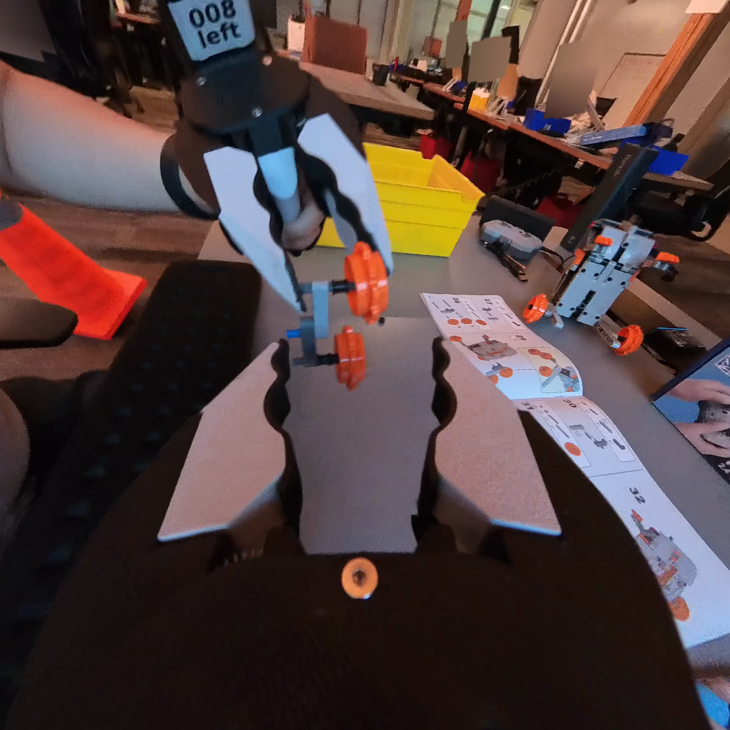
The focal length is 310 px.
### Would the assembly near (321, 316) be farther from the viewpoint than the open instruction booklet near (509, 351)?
no

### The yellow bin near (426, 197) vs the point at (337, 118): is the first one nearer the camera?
no

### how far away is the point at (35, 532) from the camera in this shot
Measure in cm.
15.3 centimetres

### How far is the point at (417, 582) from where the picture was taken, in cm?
5.0 centimetres

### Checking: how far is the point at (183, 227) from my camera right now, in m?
1.849 metres

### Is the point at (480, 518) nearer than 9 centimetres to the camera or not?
yes

